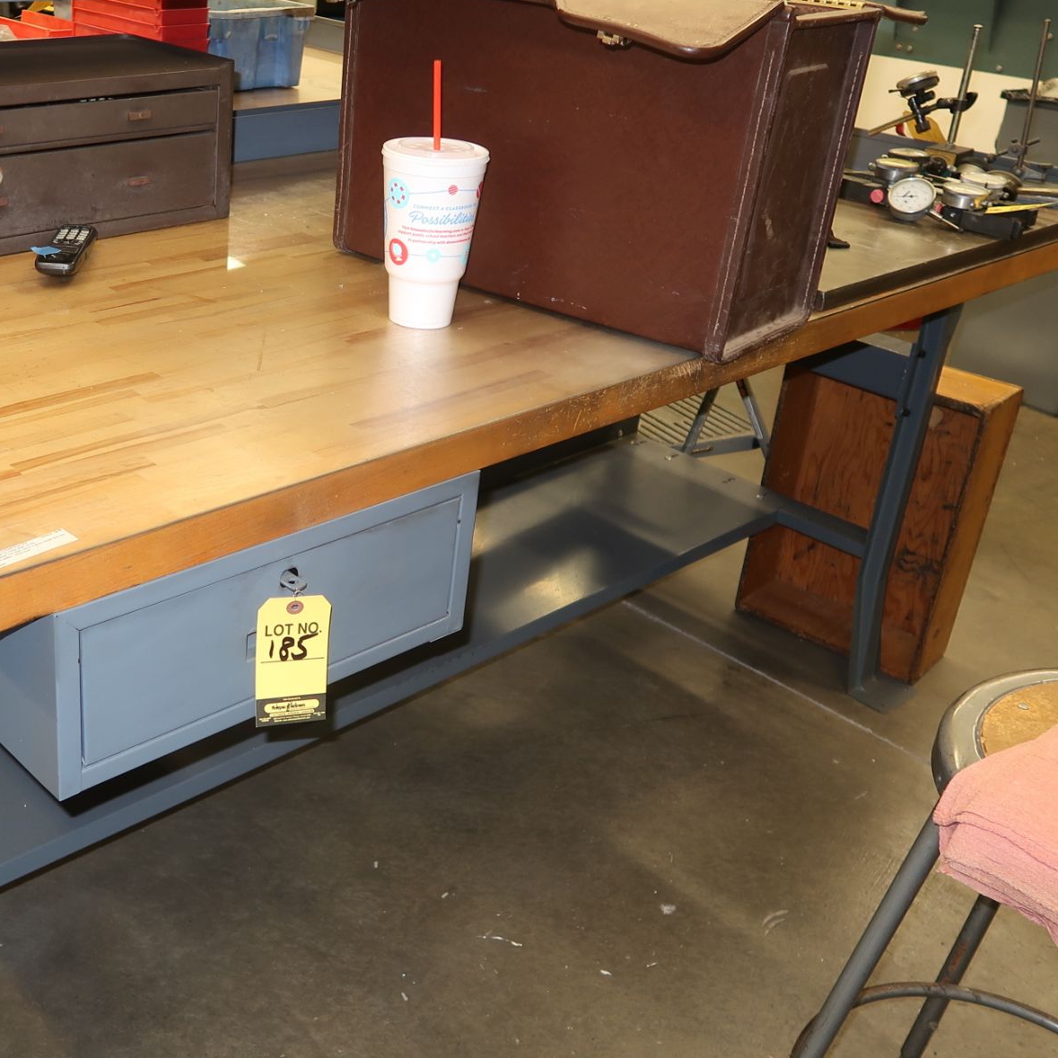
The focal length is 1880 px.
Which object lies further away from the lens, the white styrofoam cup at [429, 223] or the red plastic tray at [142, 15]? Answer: the red plastic tray
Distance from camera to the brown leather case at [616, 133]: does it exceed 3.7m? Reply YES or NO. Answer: NO
